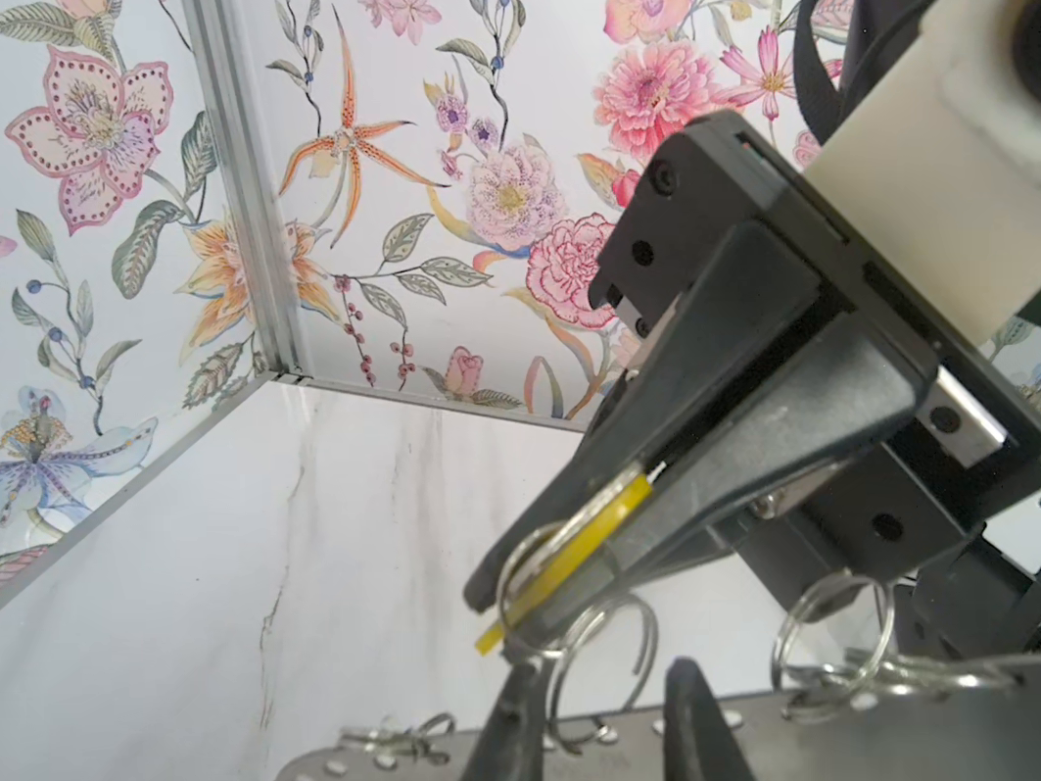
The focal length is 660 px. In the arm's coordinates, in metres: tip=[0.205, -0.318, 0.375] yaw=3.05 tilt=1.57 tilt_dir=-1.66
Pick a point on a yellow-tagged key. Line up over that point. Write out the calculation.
Yellow-tagged key: pixel (591, 544)
Spot straight below the gripper: below the picture
Error right in the picture ≈ -0.001 m
Error up in the picture ≈ 0.010 m
Picture right, in the arm's axes = (cos(yaw), sin(yaw)) = (cos(3.05), sin(3.05)) = (-0.996, 0.091)
Picture up, in the arm's axes = (-sin(yaw), cos(yaw)) = (-0.091, -0.996)
Move = error right · picture right + error up · picture up = -0.001 · (-0.996, 0.091) + 0.010 · (-0.091, -0.996) = (0.000, -0.010) m
Target = tip + move = (0.205, -0.318) + (0.000, -0.010) = (0.205, -0.328) m
Length of the move = √(0.000² + (-0.010)²) = 0.010 m
Already lined up (within 0.02 m)? 0.010 < 0.02, so yes
